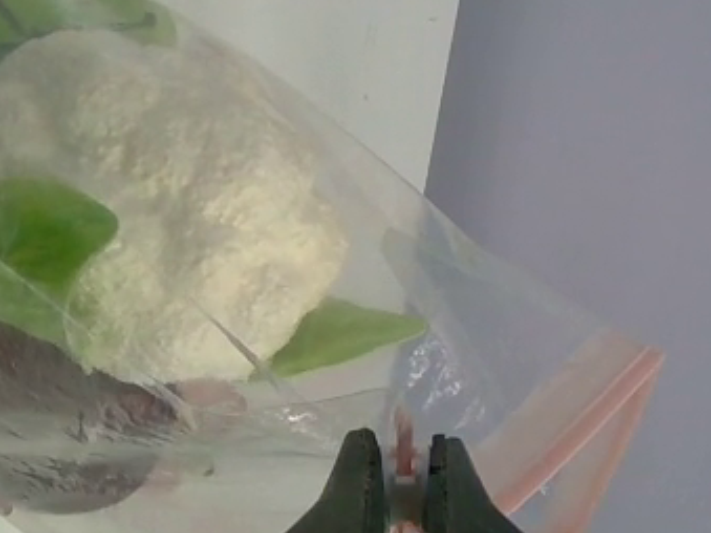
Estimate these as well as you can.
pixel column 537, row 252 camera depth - 807 mm
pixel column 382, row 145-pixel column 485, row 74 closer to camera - pixel column 382, row 145
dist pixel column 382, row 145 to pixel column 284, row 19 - 166 mm
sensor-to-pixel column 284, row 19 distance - 549 mm
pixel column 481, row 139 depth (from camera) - 841 mm
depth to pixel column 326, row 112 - 609 mm
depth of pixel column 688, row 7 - 750 mm
